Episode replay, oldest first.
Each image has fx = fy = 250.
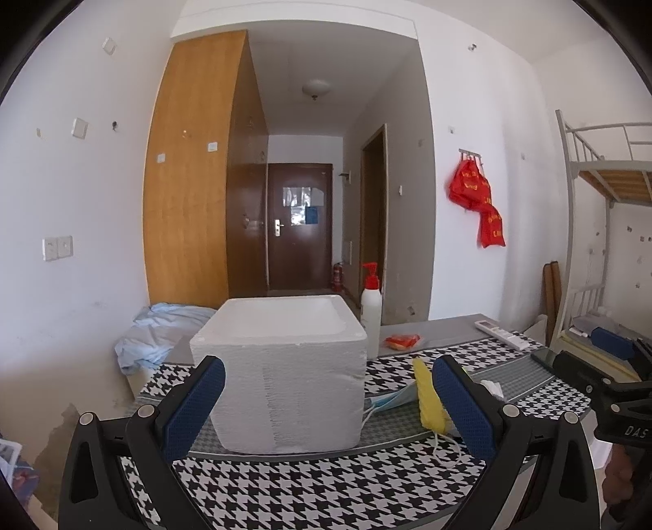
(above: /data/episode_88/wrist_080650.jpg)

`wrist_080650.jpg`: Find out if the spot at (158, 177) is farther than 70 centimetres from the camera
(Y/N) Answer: Y
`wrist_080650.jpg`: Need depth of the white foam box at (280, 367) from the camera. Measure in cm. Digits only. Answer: 22.7
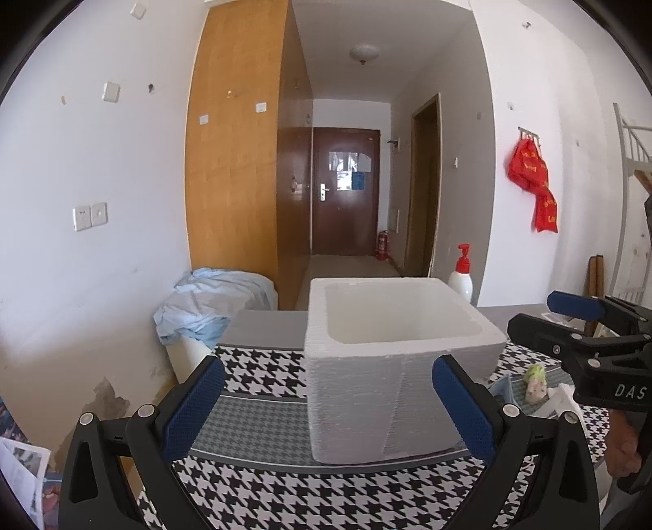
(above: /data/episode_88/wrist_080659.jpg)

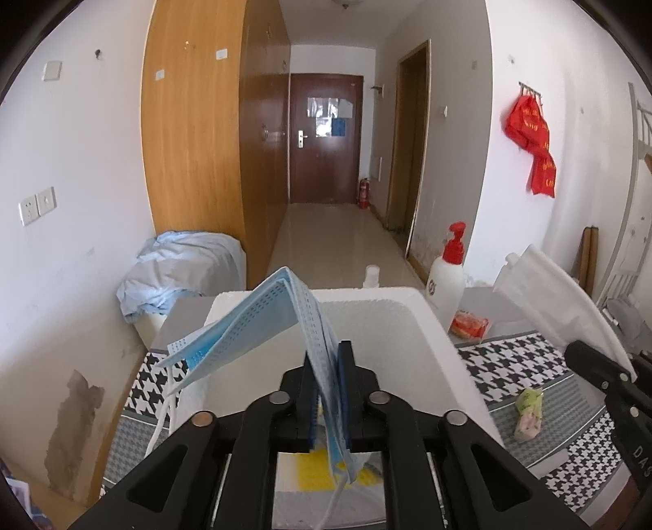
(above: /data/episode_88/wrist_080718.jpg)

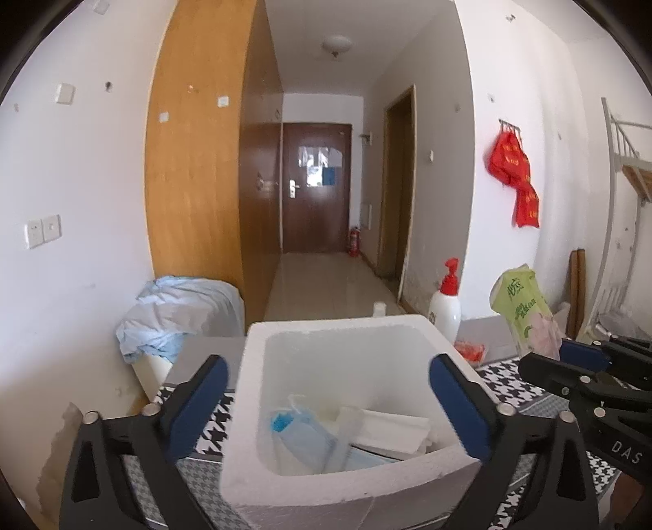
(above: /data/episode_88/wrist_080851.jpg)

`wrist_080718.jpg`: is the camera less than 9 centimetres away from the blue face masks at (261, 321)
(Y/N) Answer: N
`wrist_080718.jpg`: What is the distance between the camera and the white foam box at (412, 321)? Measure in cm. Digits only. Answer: 18.6
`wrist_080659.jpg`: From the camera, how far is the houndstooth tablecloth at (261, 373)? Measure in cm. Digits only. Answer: 37.2
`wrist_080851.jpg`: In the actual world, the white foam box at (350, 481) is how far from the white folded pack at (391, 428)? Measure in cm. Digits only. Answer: 12.6
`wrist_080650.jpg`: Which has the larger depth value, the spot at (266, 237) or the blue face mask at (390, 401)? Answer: spot at (266, 237)
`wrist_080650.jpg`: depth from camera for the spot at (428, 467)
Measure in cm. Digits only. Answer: 22.4
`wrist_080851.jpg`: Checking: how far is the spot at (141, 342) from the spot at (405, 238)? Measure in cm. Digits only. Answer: 214.1
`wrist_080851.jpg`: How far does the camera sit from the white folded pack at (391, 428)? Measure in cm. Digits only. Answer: 19.9
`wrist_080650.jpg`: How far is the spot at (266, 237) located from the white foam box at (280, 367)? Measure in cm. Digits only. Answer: 371.5
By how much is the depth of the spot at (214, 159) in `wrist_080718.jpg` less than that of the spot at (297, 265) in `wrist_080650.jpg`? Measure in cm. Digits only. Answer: 287.4
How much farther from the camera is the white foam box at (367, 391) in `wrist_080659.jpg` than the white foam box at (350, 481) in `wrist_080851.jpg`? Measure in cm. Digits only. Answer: 8.8
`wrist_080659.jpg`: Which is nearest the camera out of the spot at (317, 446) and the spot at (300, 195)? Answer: spot at (317, 446)
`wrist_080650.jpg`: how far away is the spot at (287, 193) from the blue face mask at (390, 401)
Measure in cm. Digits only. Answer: 373.7
